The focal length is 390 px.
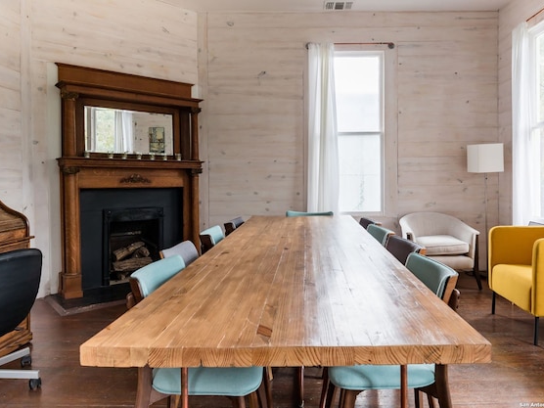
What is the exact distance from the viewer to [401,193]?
16.6 feet

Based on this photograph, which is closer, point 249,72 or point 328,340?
point 328,340

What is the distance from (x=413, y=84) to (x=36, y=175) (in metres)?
4.50

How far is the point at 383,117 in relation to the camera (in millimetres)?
5071

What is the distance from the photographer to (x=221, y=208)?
17.0ft

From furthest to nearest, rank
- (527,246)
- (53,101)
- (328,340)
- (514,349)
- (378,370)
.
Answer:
1. (53,101)
2. (527,246)
3. (514,349)
4. (378,370)
5. (328,340)

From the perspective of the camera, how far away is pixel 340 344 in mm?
881

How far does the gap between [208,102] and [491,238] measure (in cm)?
366

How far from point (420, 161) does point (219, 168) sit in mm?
2625

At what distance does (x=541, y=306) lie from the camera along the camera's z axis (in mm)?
2684

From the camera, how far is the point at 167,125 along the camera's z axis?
15.8 ft

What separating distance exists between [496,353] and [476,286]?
1.94m

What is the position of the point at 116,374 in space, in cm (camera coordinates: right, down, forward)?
(-95, 105, 245)

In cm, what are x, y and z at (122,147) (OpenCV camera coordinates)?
(-168, -64, 448)

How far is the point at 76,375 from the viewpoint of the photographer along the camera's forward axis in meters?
2.44

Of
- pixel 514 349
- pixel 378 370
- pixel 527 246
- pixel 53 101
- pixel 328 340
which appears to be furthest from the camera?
pixel 53 101

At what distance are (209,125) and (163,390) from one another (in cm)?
418

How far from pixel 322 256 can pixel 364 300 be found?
68 cm

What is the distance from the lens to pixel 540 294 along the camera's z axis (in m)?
2.68

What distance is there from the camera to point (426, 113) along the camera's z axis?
16.4 feet

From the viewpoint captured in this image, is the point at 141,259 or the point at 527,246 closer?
the point at 527,246

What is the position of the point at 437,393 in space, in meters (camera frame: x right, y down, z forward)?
(0.55, 0.63, 1.28)

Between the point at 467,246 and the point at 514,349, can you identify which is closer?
the point at 514,349
